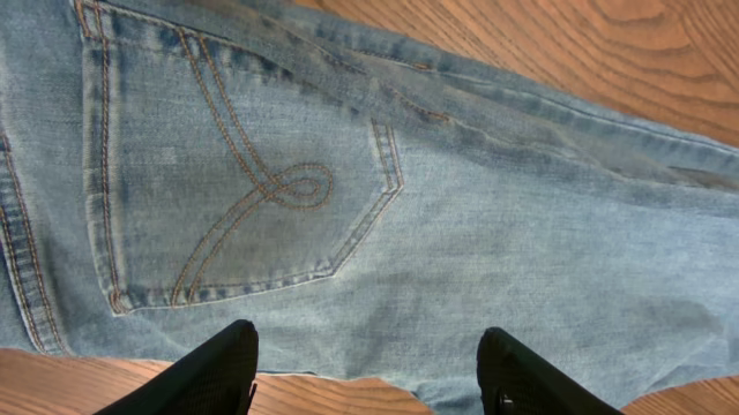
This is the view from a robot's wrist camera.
Lining my fingers up with the jeans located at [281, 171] takes a sideways move of 5.1 centimeters left.
In the gripper's forward direction, the gap from the tips to the back pocket measures 12.6 centimeters.
The axial distance from the jaws to the jeans is 13.1 centimeters.
Horizontally, the back pocket is offset from the gripper to the left.
